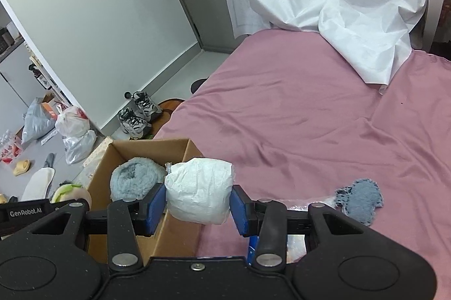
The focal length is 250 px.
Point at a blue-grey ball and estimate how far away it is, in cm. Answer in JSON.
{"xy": [134, 179], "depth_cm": 34.2}
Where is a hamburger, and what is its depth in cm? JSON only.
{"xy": [71, 193], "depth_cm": 23.6}
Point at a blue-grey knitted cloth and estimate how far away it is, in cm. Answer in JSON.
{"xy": [358, 203], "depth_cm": 23.3}
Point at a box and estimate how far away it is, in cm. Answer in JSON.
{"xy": [178, 147], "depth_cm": 33.8}
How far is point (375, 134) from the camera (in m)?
0.295
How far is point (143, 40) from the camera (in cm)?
140.0
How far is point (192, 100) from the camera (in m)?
0.529
